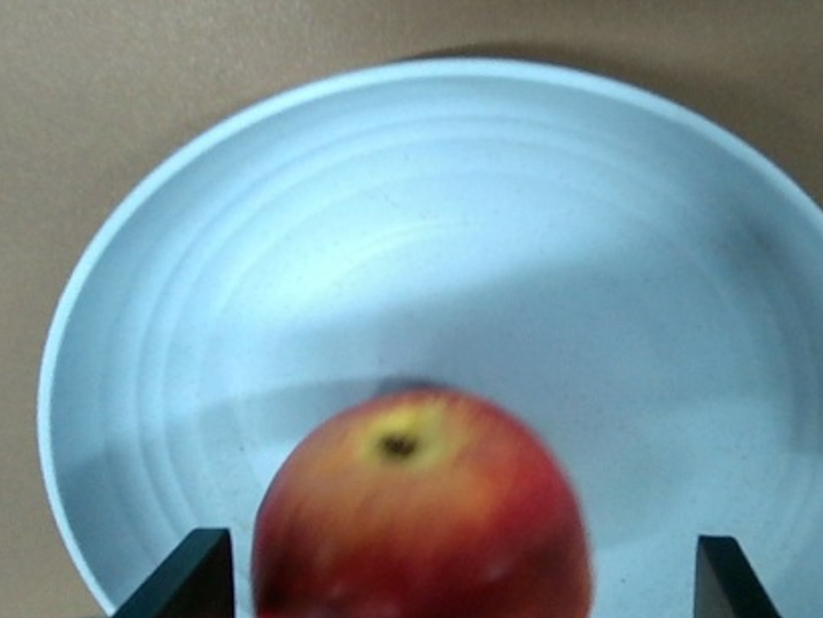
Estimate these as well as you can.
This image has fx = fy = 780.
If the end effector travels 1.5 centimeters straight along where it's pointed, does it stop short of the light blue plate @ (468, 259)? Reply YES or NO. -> YES
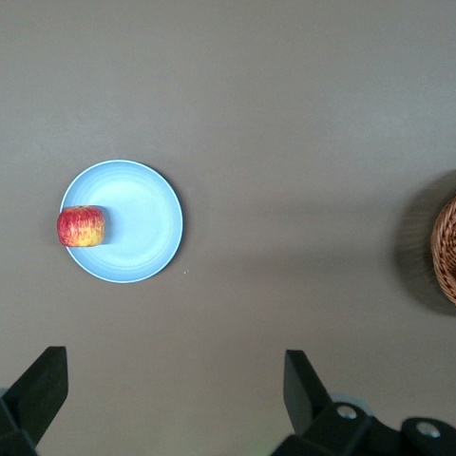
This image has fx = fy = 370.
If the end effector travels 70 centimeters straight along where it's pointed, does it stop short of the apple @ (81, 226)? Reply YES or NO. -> NO
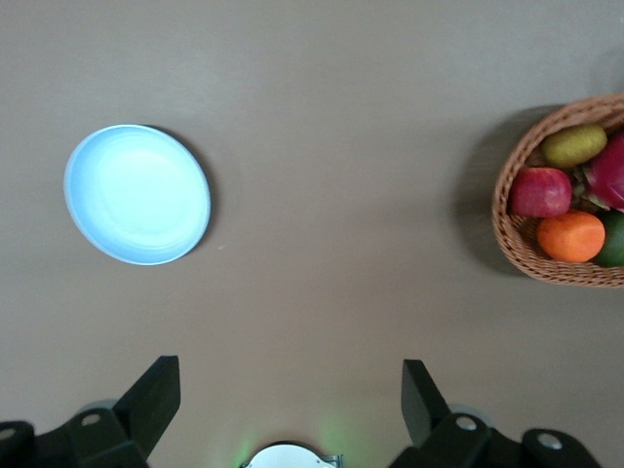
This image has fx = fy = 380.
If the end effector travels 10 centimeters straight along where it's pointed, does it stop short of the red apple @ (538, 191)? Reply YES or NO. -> YES
